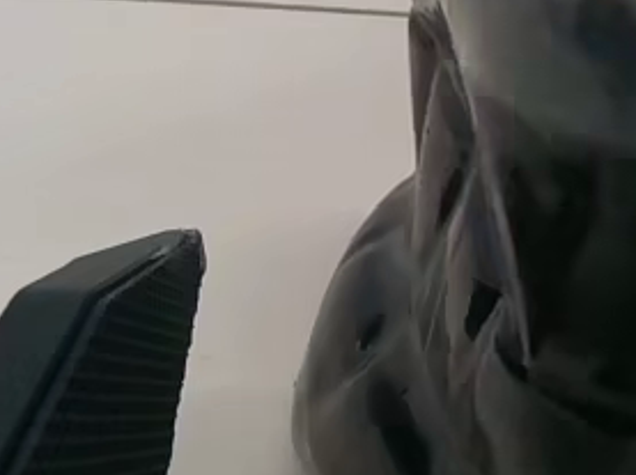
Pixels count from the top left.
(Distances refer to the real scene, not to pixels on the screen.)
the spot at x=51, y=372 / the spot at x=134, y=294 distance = 15 mm.
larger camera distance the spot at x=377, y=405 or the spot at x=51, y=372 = The spot at x=377, y=405.
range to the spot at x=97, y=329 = 78 mm.
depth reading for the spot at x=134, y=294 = 86 mm.
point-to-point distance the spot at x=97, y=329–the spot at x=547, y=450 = 39 mm.
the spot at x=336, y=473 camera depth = 106 mm.
